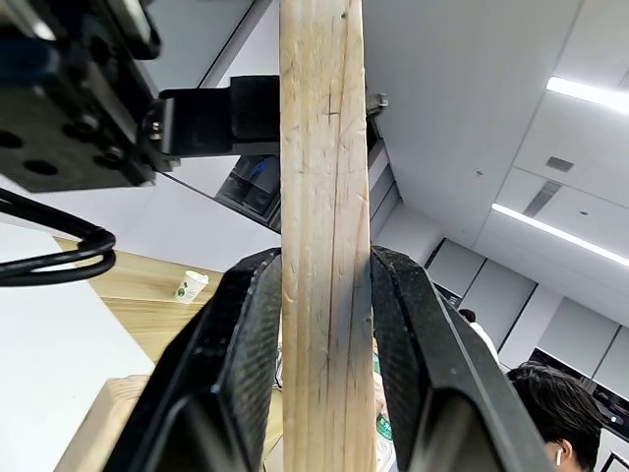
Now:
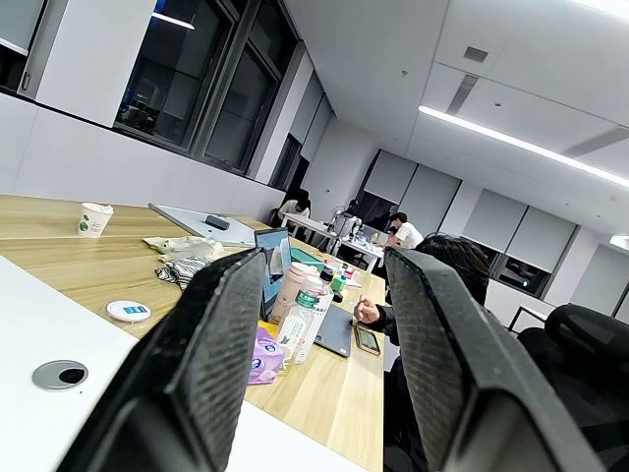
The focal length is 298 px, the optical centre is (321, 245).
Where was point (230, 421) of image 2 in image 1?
on the gripper
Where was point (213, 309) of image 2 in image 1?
on the gripper
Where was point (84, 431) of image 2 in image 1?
on the gripper
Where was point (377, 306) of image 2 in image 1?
hidden
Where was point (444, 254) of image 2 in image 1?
[541, 388]
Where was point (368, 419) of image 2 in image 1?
out of view
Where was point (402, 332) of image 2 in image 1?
on the gripper
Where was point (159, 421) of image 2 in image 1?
on the gripper
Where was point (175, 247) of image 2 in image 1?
hidden
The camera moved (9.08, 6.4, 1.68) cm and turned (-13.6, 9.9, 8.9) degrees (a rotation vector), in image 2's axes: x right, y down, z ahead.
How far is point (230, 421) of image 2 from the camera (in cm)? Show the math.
Match in image 1: it moves with the camera, so can't triangulate
Depth by eye ≈ 7.2 cm
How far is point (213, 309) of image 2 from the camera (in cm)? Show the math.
Match in image 1: it moves with the camera, so can't triangulate
Depth by eye ≈ 6.4 cm
